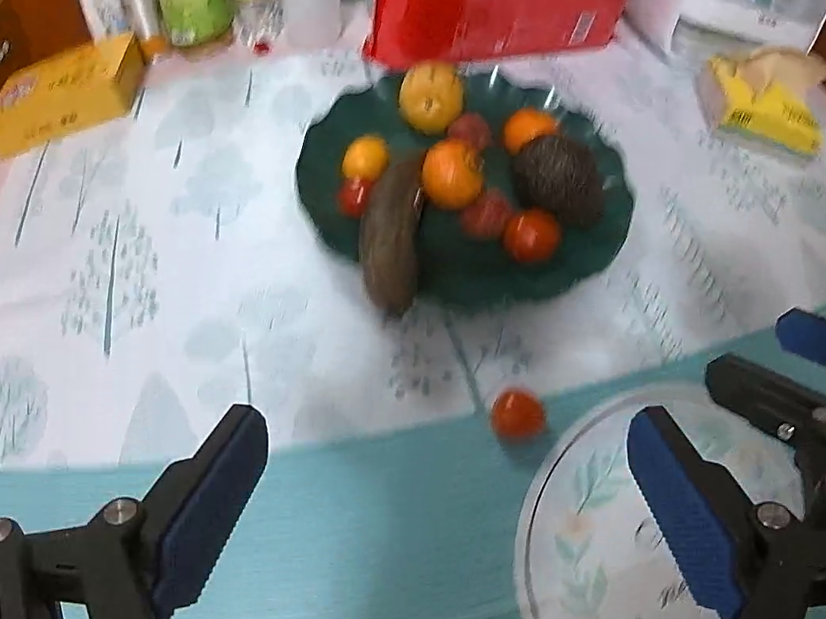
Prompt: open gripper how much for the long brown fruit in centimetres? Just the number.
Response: 3.1

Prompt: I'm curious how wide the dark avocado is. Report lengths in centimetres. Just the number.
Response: 6.7

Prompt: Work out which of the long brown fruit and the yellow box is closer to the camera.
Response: long brown fruit

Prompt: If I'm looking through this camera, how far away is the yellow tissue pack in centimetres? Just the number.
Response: 38.5

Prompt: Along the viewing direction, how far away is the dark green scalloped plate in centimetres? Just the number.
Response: 33.8

